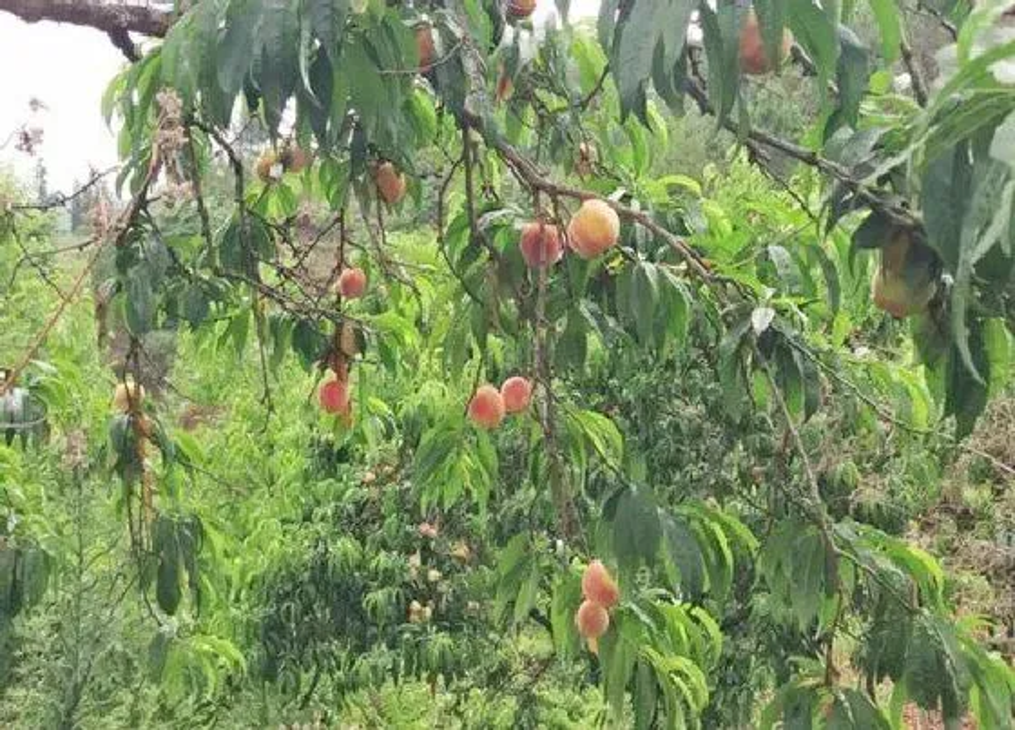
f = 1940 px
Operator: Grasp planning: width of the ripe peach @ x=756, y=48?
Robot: about 0.06 m
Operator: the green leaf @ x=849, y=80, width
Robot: about 0.03 m
